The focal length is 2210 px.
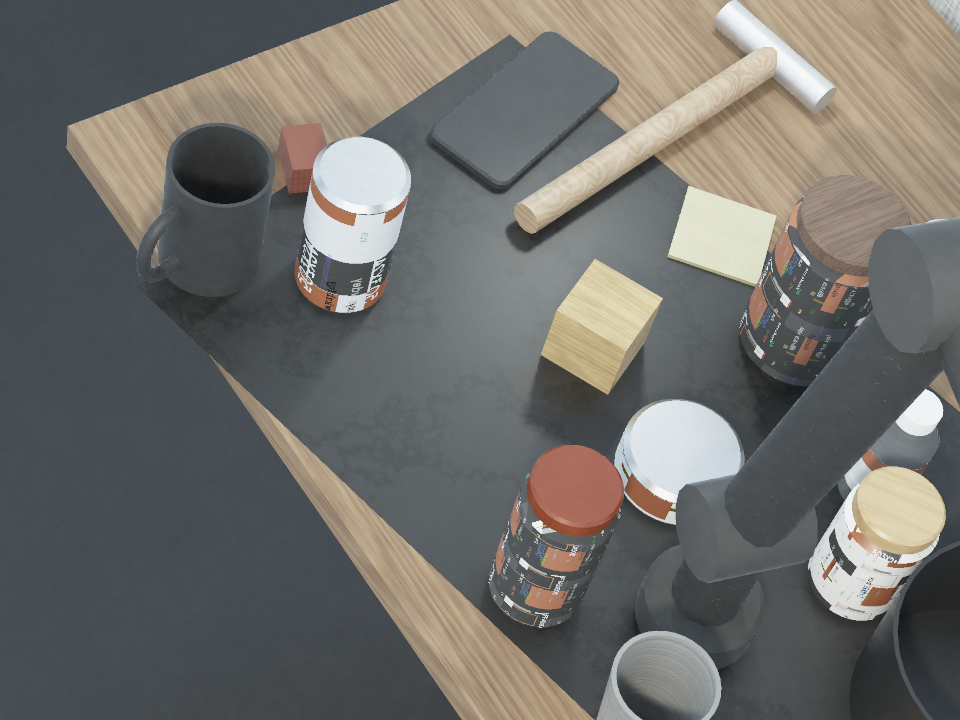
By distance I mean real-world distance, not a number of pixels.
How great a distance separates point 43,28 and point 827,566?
1.58m

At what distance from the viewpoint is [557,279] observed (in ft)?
5.26

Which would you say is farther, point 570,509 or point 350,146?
point 350,146

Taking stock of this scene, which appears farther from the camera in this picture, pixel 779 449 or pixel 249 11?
pixel 249 11

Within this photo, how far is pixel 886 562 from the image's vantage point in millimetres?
1414

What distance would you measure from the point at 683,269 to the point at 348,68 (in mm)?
299

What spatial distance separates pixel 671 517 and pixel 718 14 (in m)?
0.47

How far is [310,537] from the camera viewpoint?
7.868ft

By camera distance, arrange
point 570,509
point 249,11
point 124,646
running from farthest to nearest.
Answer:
point 249,11 → point 124,646 → point 570,509

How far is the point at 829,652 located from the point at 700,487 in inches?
7.88

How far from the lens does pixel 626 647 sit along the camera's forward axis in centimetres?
131.7

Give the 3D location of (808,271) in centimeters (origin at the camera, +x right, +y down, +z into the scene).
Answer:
(22.1, -6.0, 148.7)

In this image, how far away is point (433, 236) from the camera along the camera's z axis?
1604 mm

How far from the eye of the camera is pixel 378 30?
170.7 centimetres

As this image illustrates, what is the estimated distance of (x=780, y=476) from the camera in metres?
1.25

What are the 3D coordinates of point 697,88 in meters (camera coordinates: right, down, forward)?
(0.168, -0.209, 1.704)

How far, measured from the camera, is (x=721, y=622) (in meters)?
1.42
